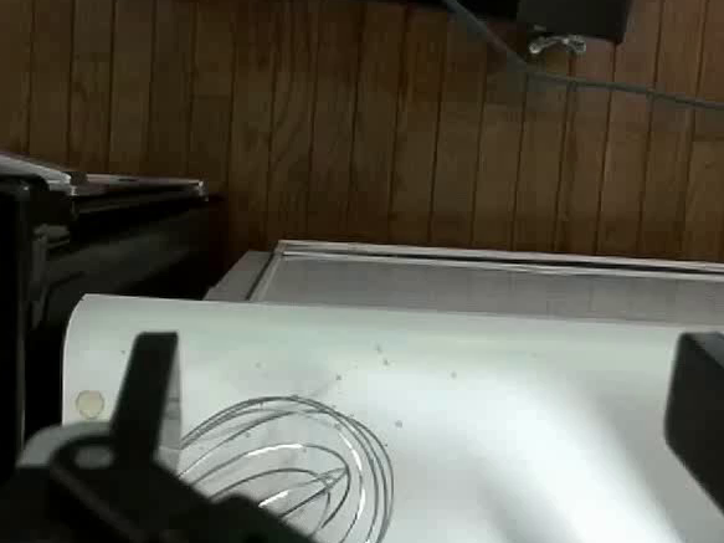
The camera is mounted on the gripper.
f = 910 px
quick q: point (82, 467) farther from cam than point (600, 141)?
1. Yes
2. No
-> 2. No
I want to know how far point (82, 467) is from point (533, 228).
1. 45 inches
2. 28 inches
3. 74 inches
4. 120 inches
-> 1. 45 inches
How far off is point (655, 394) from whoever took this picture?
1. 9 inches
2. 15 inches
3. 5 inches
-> 2. 15 inches
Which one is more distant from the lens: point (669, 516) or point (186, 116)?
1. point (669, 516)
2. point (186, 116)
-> 2. point (186, 116)
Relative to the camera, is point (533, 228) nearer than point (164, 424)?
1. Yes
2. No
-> 2. No
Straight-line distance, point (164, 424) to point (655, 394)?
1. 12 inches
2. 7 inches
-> 1. 12 inches
